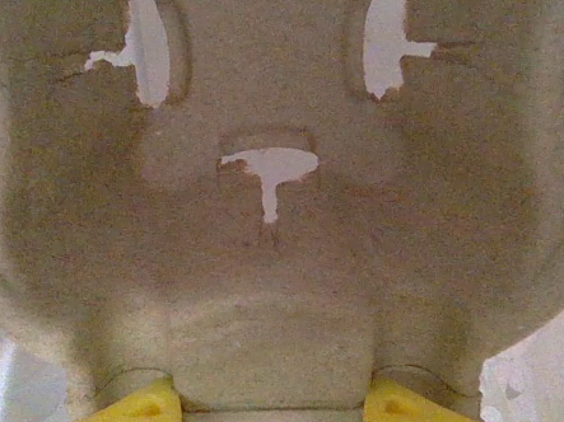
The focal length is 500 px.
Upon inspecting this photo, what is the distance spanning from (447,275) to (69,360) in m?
0.068

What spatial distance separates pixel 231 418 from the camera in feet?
0.269

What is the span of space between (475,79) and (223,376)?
65 millimetres

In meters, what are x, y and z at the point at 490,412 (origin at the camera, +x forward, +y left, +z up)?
(0.224, -0.094, -0.091)

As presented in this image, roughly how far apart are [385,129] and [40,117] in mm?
65

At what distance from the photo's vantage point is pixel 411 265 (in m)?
0.089

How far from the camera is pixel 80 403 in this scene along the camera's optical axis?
0.093 m

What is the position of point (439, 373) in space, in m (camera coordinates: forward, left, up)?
(0.093, -0.029, -0.030)

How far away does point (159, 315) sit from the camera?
8.5cm

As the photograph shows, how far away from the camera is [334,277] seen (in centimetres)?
8.5

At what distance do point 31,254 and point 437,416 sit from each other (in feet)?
0.227

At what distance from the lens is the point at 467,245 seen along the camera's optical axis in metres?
0.088

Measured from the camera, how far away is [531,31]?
74 millimetres

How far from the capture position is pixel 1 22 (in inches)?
2.60

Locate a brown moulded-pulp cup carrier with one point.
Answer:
(266,239)
